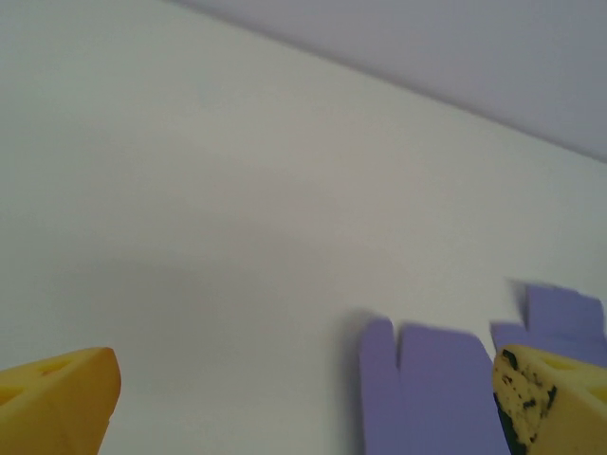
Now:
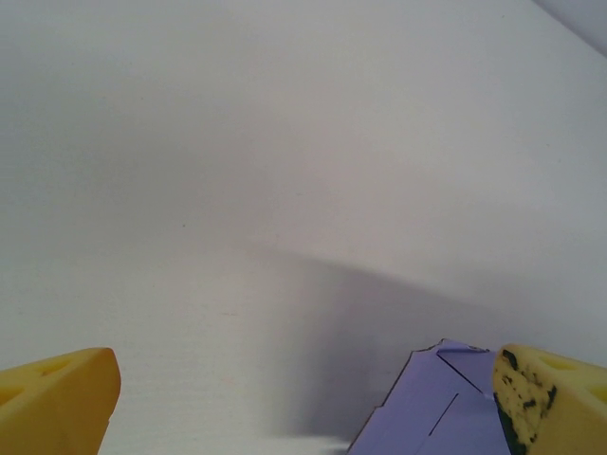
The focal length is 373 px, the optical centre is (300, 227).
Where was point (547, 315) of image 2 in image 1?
out of view
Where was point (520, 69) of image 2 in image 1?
[590, 217]
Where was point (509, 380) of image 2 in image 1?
on the gripper
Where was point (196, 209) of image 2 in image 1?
[297, 408]
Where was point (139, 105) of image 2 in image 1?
[243, 309]
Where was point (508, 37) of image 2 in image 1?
[567, 190]
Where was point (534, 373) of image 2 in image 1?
on the gripper
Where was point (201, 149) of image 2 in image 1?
[298, 344]
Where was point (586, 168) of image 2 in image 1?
out of view
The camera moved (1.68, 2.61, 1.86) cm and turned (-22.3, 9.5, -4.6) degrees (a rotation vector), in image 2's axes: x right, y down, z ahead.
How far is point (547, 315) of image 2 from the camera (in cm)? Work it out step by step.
Same point in image 1: out of view, so can't triangulate
Depth ≈ 38.8 cm
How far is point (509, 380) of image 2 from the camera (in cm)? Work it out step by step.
Same point in image 1: it moves with the camera, so can't triangulate
Depth ≈ 8.6 cm
